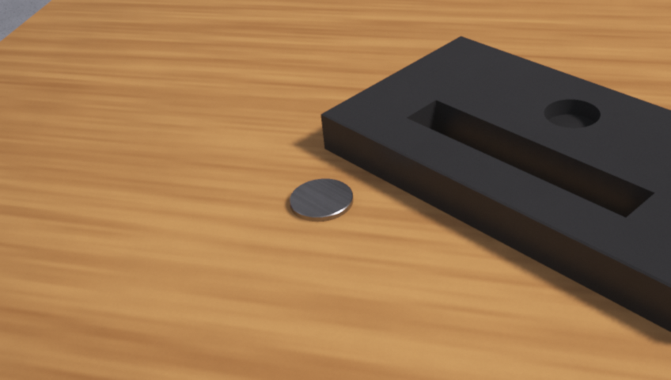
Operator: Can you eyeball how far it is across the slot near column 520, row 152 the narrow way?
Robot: roughly 0.5 inches
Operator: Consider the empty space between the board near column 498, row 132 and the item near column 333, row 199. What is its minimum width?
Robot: roughly 0.4 inches
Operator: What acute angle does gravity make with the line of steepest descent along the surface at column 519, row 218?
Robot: roughly 1°
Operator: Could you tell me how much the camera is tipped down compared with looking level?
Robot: roughly 36°
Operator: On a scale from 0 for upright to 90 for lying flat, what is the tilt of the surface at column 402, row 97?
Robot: roughly 90°
